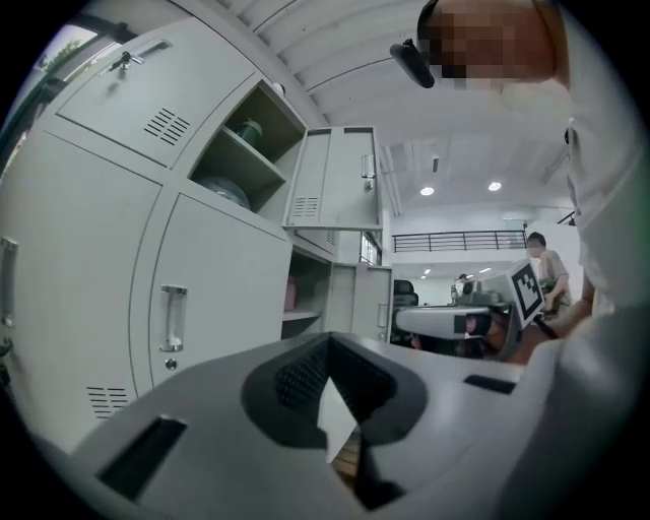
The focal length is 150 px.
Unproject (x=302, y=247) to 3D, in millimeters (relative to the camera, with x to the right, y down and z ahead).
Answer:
(-73, -37, 456)

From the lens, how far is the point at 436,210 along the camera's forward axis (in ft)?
17.805

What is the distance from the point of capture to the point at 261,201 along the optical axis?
50.7 centimetres

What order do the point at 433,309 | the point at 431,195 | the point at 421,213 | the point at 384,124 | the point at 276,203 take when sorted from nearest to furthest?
the point at 433,309 < the point at 276,203 < the point at 384,124 < the point at 431,195 < the point at 421,213

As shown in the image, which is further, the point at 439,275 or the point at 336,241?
the point at 439,275

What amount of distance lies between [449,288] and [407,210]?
3620mm

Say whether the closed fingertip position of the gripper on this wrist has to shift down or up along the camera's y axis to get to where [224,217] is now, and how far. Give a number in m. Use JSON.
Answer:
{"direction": "up", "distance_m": 0.133}

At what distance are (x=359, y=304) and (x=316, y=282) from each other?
20.0 cm

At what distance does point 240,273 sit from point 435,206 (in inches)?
285.47

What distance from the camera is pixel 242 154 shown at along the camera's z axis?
0.349 metres

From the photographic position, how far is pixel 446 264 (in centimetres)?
508.3

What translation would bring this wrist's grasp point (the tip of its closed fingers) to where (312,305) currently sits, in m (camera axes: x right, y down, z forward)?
(-0.068, 0.142, 0.531)

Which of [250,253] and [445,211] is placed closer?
[250,253]

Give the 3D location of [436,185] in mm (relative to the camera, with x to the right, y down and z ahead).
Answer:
(3768, -2561, 4308)

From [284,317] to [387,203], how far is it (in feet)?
20.632

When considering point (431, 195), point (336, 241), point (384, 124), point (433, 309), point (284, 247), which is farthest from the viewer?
point (431, 195)

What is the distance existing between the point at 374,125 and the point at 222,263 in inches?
66.75

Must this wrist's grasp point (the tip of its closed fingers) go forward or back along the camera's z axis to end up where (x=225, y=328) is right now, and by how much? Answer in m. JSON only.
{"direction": "forward", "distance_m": 0.138}

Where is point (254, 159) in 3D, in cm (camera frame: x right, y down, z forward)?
(-20.8, -28.9, 37.4)

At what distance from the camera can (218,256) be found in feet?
0.808

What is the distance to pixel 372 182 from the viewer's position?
0.390 meters

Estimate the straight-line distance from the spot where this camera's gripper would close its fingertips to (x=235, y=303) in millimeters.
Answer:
249

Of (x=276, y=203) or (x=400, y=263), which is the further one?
(x=400, y=263)

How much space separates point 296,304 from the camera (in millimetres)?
670

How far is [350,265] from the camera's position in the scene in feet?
2.019

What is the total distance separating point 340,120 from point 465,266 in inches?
253.37

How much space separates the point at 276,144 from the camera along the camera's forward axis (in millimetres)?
526
